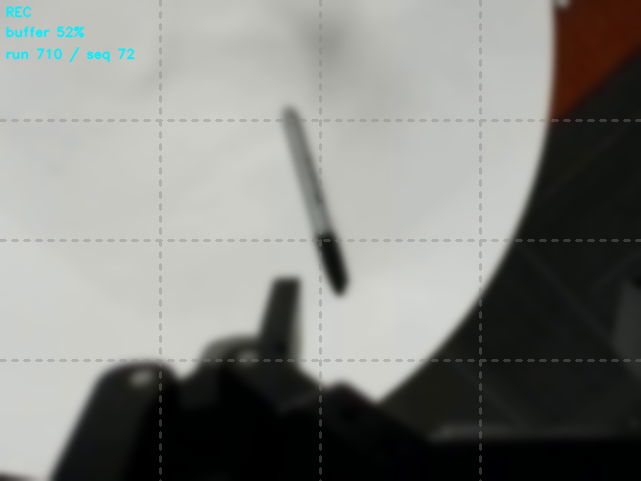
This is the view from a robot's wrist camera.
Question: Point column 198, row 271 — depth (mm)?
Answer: About 429 mm.

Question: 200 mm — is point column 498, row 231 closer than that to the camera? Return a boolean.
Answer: False

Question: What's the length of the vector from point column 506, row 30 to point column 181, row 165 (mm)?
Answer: About 231 mm.

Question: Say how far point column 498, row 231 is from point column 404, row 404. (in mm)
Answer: About 979 mm.

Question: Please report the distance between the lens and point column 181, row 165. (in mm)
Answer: About 399 mm.

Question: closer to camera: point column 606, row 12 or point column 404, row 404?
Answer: Point column 606, row 12.

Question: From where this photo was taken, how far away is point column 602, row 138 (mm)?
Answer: About 1129 mm.

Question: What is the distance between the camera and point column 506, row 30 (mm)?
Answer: About 374 mm.

